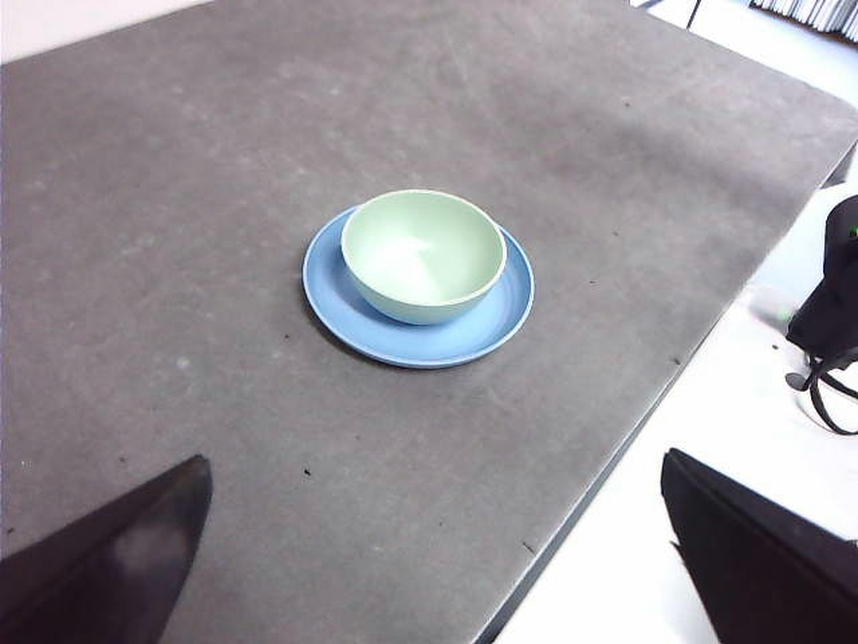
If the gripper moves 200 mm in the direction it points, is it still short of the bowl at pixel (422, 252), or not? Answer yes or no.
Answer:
yes
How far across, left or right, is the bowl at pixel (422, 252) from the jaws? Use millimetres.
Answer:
left: 16
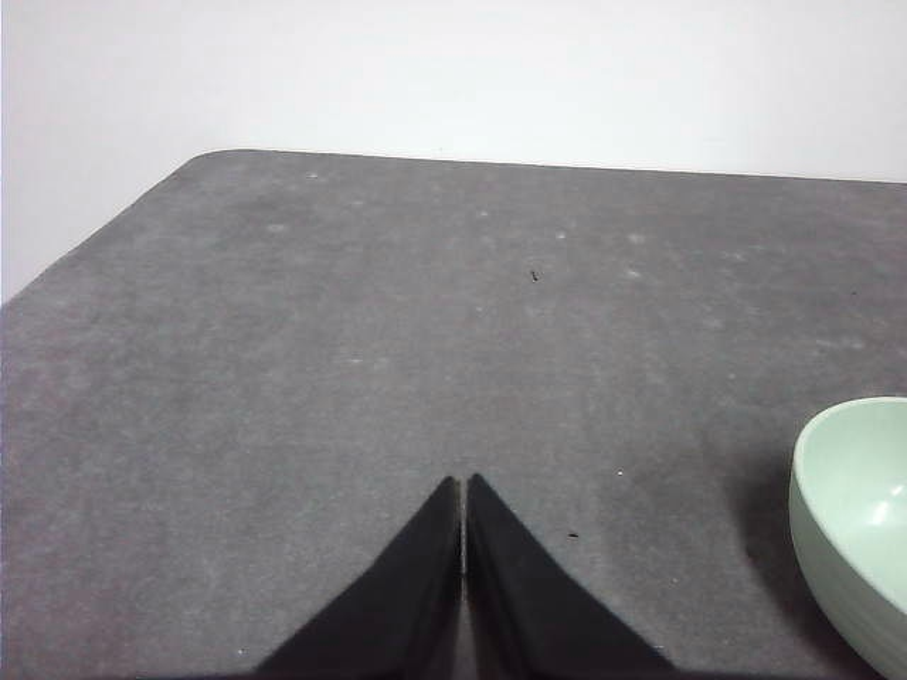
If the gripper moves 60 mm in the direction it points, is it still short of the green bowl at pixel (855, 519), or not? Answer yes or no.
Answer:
yes
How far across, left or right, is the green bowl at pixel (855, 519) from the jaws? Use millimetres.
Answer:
right: 166
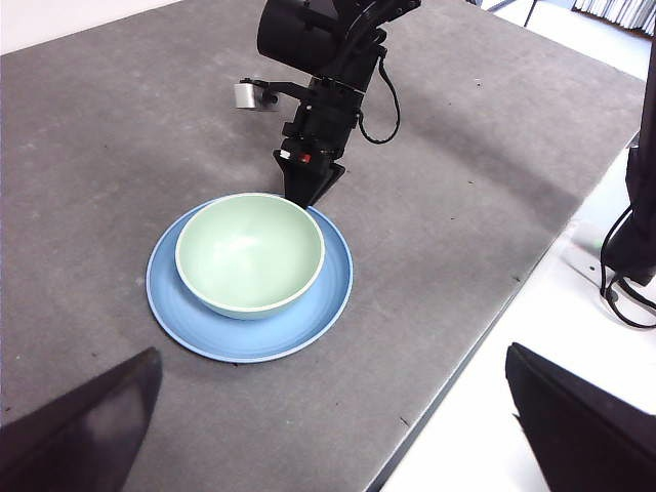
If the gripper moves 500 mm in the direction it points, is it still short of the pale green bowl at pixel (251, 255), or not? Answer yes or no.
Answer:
no
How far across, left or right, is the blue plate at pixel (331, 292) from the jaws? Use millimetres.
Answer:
left: 5
